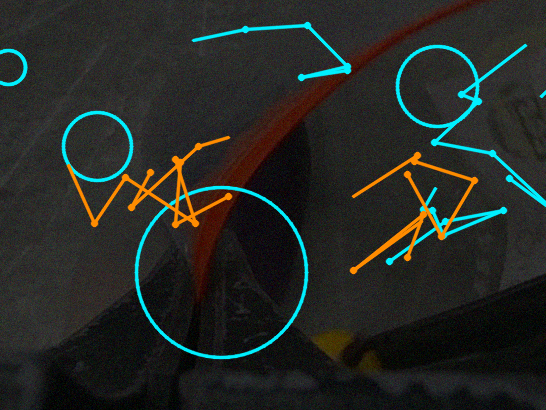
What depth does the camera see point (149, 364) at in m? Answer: ~0.077 metres
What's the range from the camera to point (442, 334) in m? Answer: ~0.164 metres
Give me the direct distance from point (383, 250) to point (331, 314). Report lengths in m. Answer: ~0.045 metres
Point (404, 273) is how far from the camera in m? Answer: ~0.371 metres
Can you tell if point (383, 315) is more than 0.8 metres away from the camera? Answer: No
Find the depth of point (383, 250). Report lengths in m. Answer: ~0.375 metres
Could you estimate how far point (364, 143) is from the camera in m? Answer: ~0.393 metres
